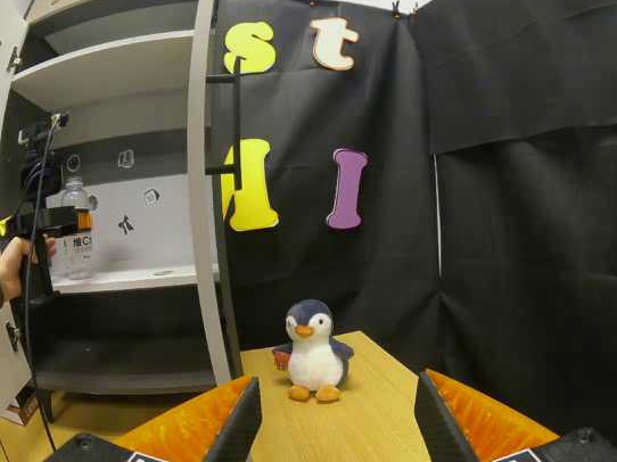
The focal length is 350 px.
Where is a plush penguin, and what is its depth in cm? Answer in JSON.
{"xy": [314, 352], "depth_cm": 65.0}
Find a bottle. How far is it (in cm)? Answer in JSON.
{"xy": [77, 258], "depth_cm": 46.9}
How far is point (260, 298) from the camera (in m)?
1.071
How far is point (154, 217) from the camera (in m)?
0.674
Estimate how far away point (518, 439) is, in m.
0.082
